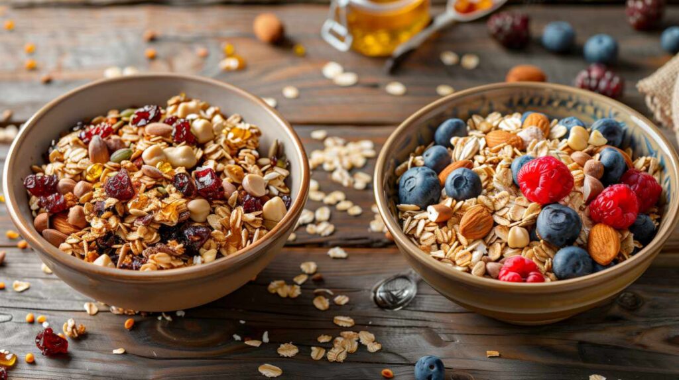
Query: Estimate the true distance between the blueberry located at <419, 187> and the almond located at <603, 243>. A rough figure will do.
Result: 74 mm
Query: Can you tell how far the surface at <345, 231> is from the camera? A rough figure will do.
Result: 475 mm
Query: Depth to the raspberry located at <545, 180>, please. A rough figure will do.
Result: 407 mm
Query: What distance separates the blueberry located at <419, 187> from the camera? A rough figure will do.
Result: 428 mm
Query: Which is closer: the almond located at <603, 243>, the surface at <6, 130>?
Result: the almond located at <603, 243>
